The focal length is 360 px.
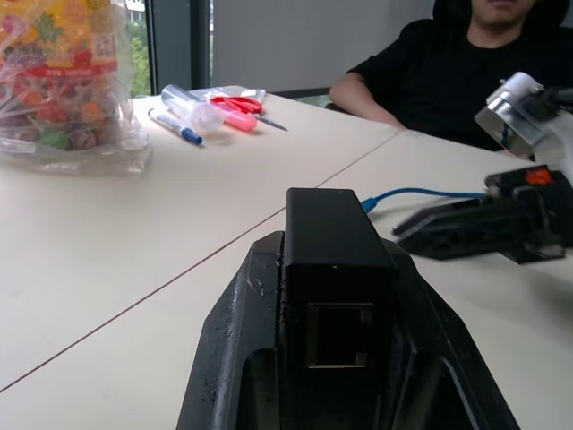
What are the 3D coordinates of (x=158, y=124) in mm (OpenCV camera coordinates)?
(-178, -127, 486)

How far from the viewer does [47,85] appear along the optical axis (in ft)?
1.033

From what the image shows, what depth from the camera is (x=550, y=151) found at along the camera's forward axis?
19.2 centimetres

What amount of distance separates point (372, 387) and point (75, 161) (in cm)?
35.4

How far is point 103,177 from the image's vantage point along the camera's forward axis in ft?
1.048

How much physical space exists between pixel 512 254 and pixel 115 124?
0.373m

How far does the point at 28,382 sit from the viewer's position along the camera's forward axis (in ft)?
0.499

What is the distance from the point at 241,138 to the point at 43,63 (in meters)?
0.226

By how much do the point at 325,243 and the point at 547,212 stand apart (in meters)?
0.177

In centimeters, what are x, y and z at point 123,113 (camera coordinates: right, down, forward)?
(-17.7, -11.2, 37.9)

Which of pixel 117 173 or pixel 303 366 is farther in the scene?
pixel 117 173

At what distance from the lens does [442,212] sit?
0.216 metres

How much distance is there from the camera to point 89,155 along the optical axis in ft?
1.132

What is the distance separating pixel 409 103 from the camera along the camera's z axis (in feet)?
2.864

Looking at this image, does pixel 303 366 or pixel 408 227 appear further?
pixel 408 227

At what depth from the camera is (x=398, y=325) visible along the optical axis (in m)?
0.063

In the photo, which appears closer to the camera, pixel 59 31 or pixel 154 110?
pixel 59 31

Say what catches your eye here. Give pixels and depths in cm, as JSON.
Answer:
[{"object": "small black box", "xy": [334, 269], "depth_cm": 6.0}]
